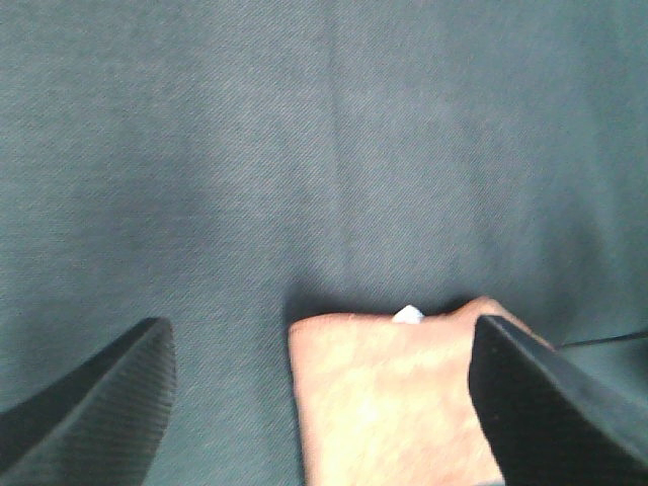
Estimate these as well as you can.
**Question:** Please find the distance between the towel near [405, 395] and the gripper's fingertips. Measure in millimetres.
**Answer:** 207

